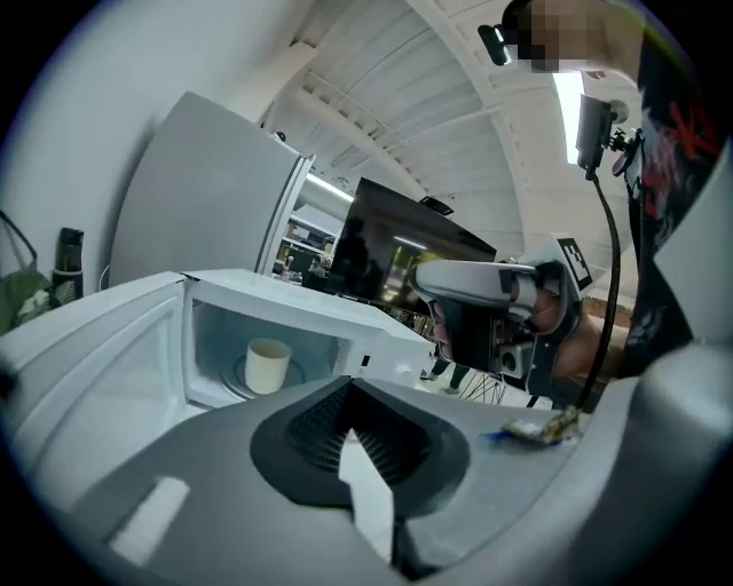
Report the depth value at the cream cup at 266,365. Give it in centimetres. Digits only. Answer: 28.3
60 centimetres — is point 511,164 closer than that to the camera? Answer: no
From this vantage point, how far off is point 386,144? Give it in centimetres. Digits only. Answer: 188.4
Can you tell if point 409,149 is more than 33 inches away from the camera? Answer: yes
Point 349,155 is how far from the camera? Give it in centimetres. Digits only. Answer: 229.0
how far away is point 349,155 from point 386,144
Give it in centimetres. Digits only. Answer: 69.3
